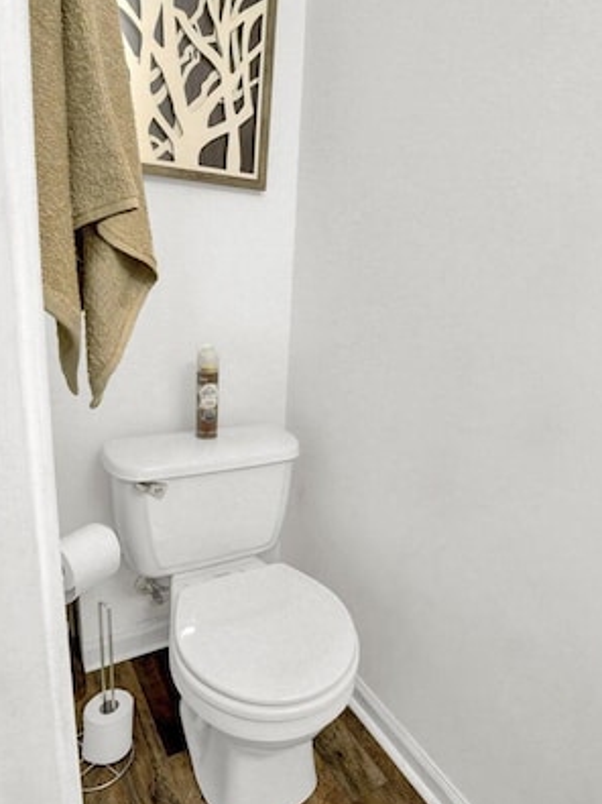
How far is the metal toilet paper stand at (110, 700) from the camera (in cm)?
117.7
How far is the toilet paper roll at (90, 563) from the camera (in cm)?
90.4
